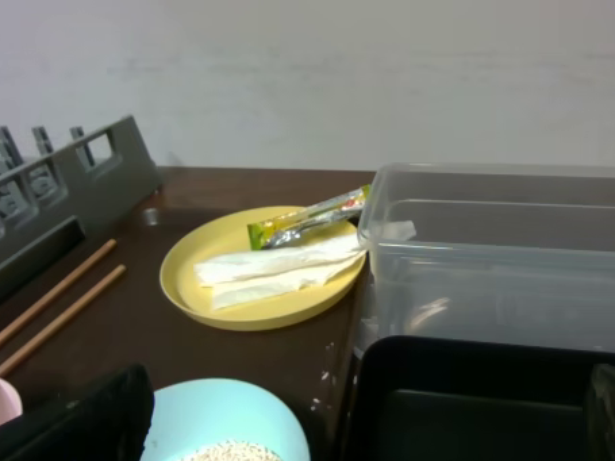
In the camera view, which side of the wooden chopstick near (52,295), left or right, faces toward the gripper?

right

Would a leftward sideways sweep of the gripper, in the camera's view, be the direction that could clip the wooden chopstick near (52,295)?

yes

